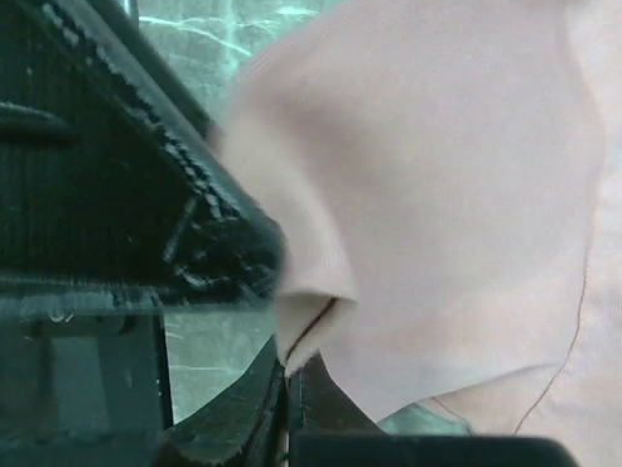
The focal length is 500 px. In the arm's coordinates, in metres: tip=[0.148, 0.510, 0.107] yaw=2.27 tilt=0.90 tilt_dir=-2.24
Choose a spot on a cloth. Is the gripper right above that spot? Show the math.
Cloth: pixel (472, 157)
Going straight down, the gripper lands at: (336, 328)
Error right in the picture ≈ 0.056 m
Error up in the picture ≈ 0.071 m
Picture right, in the arm's axes = (cos(yaw), sin(yaw)) = (cos(2.27), sin(2.27)) = (-0.644, 0.765)
Picture up, in the arm's axes = (-sin(yaw), cos(yaw)) = (-0.765, -0.644)
Move = error right × picture right + error up × picture up = 0.056 × (-0.644, 0.765) + 0.071 × (-0.765, -0.644) = (-0.090, -0.003) m
Target = tip + move = (0.148, 0.510) + (-0.090, -0.003) = (0.058, 0.507) m
Length of the move = √((-0.090)² + (-0.003)²) = 0.090 m
Lined up (within 0.02 m)? 0.090 ≥ 0.02, so no
